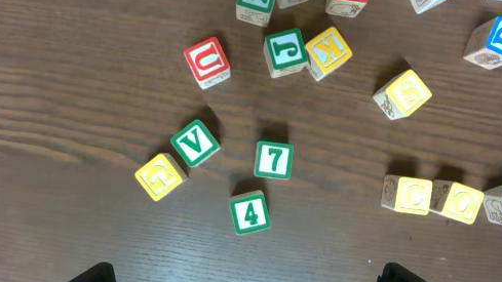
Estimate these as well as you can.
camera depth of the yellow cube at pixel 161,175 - 28.0 cm.
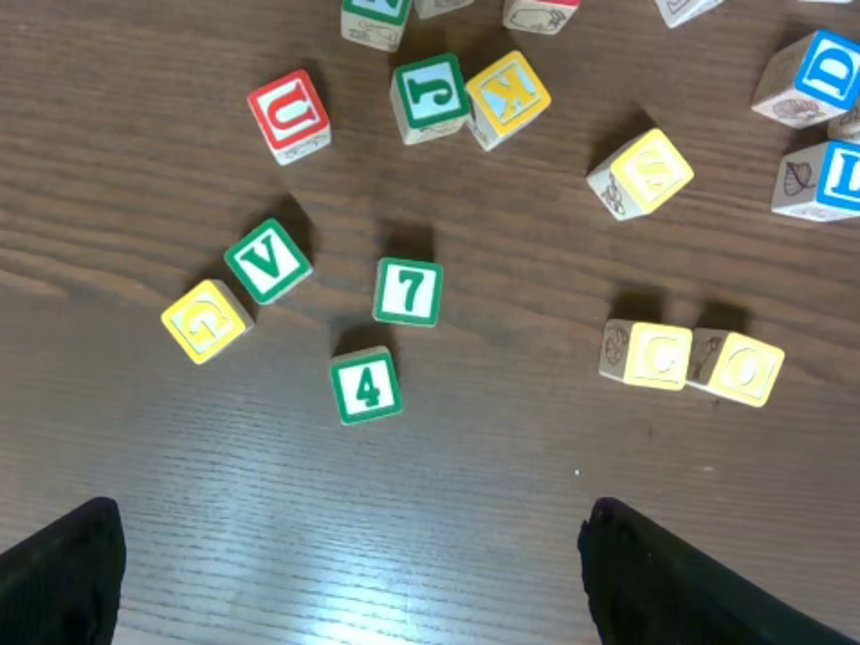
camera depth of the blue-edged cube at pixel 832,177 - 27.4 cm.
